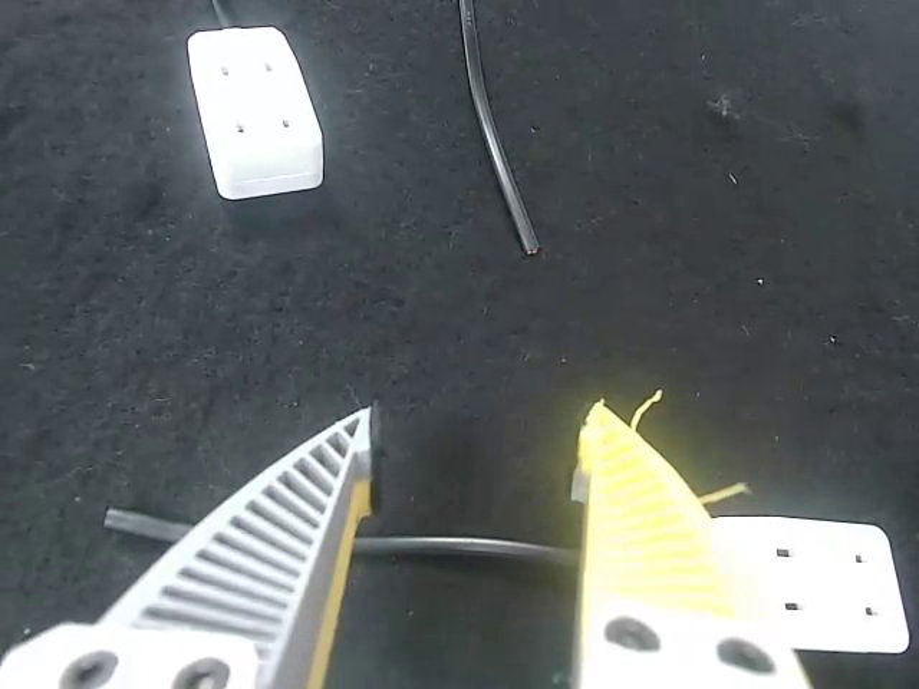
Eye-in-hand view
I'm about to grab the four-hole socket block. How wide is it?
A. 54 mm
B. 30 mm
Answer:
B. 30 mm
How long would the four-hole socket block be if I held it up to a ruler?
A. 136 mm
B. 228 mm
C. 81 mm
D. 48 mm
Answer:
D. 48 mm
